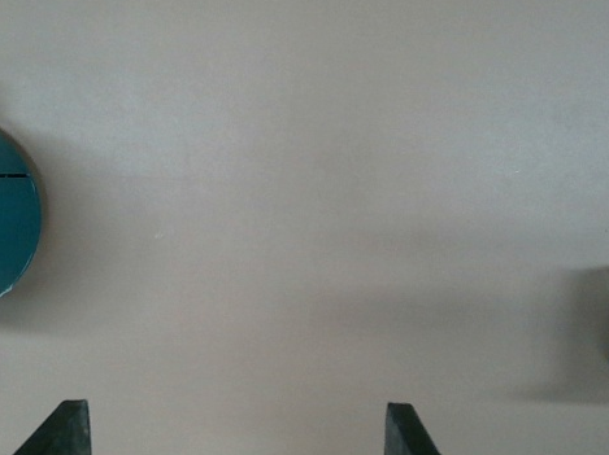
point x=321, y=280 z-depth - 23.9 in
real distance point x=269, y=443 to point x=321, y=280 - 8.6 in
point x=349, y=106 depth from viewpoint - 23.2 in
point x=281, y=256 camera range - 23.7 in
